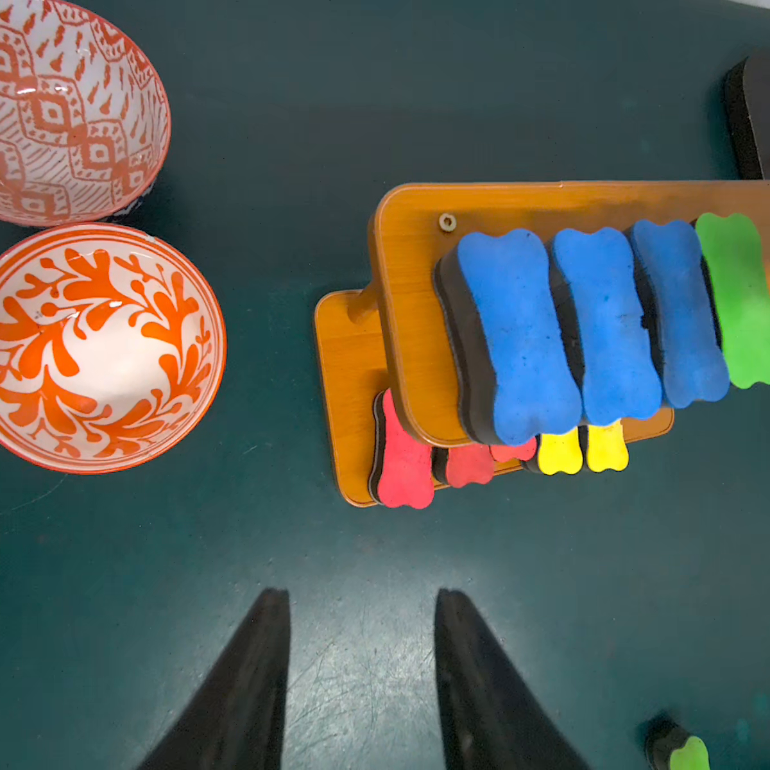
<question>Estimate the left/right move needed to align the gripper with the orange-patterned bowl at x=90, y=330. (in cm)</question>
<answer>From here, 15.3 cm to the left.</answer>
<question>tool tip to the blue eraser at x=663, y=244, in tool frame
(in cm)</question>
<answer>12.0 cm to the right, 5.3 cm up and 11.2 cm forward, relative to the hand.</answer>
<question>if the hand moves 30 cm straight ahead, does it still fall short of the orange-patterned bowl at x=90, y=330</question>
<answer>nope</answer>
